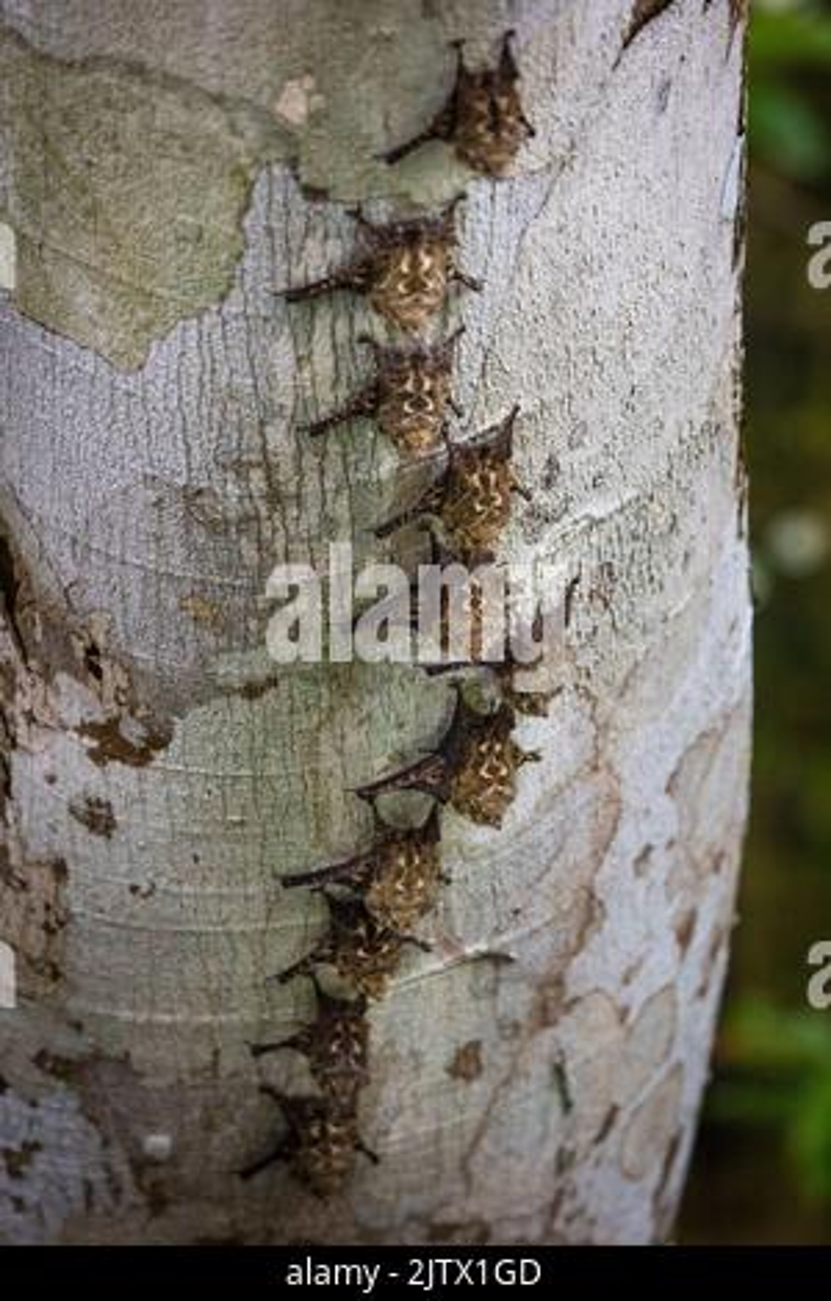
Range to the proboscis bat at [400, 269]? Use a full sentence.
The proboscis bat at [400, 269] has a depth from the camera of 36.6 in.
